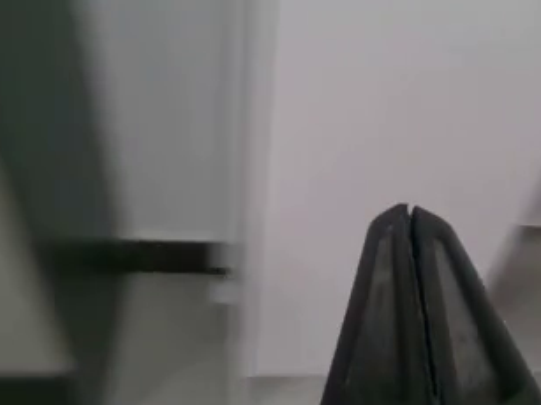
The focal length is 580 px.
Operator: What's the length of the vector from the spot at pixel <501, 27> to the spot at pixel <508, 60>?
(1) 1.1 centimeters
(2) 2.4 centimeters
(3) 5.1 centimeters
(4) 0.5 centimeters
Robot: (2) 2.4 centimeters
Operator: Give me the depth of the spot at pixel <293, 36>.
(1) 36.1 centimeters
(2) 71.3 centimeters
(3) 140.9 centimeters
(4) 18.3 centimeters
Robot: (1) 36.1 centimeters
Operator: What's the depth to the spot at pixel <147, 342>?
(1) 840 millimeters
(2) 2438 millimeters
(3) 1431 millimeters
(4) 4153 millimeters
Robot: (1) 840 millimeters
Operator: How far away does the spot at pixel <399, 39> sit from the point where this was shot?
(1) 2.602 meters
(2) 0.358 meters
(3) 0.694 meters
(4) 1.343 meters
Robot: (2) 0.358 meters
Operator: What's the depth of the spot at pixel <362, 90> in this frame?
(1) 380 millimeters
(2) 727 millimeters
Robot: (1) 380 millimeters
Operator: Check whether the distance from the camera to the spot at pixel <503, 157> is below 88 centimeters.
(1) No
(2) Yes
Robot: (2) Yes
